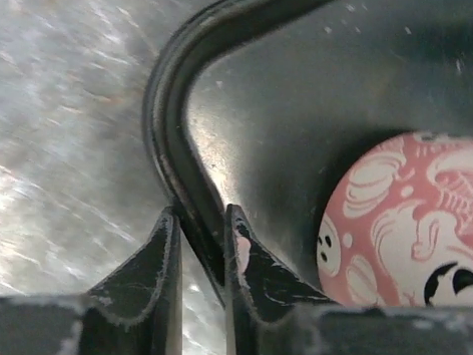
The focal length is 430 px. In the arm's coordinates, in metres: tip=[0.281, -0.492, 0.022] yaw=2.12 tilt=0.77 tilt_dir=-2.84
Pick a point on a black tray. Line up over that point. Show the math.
Black tray: pixel (364, 50)
Spot straight below the gripper: (202, 214)
Offset right in the image ≈ 0.064 m
Offset up in the image ≈ 0.058 m
Image right, in the arm's axes = (cos(yaw), sin(yaw)) = (cos(2.12), sin(2.12)) = (-0.522, 0.853)
Image up, in the arm's axes = (-sin(yaw), cos(yaw)) = (-0.853, -0.522)
Move = offset right × image right + offset up × image up = 0.064 × (-0.522, 0.853) + 0.058 × (-0.853, -0.522) = (-0.083, 0.024) m
Goal = tip + move = (0.281, -0.492) + (-0.083, 0.024) = (0.198, -0.468) m
Length of the move = √((-0.083)² + 0.024²) = 0.086 m
Already lined up (within 0.02 m)? 0.086 ≥ 0.02, so no
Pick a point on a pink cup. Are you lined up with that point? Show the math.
Pink cup: pixel (470, 222)
Spot straight below the gripper: (202, 214)
Offset right in the image ≈ 0.058 m
Offset up in the image ≈ 0.008 m
Image right, in the arm's axes = (cos(yaw), sin(yaw)) = (cos(2.12), sin(2.12)) = (-0.522, 0.853)
Image up, in the arm's axes = (-sin(yaw), cos(yaw)) = (-0.853, -0.522)
Move = offset right × image right + offset up × image up = 0.058 × (-0.522, 0.853) + 0.008 × (-0.853, -0.522) = (-0.037, 0.045) m
Goal = tip + move = (0.281, -0.492) + (-0.037, 0.045) = (0.244, -0.447) m
Length of the move = √((-0.037)² + 0.045²) = 0.058 m
Lined up (within 0.02 m)? 0.058 ≥ 0.02, so no
